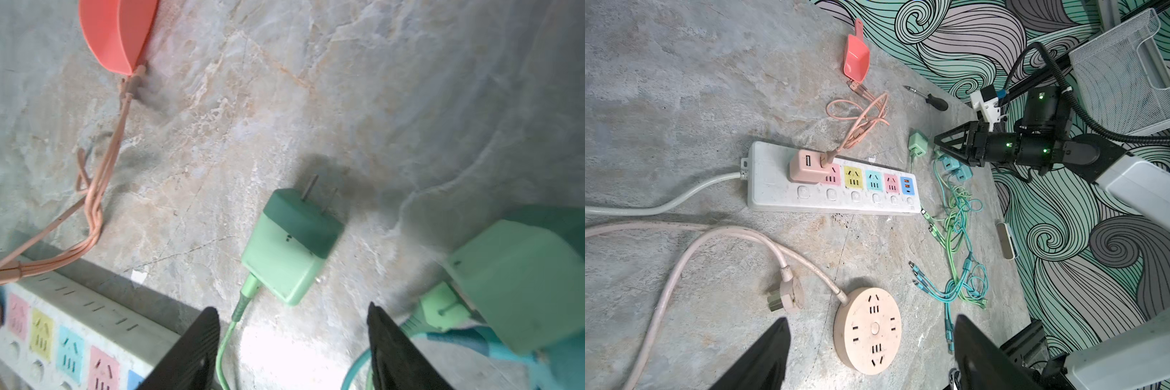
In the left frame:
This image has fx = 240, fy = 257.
Is 14 mm more than the distance from the fingertips to the green plug at (x=290, y=244)?
No.
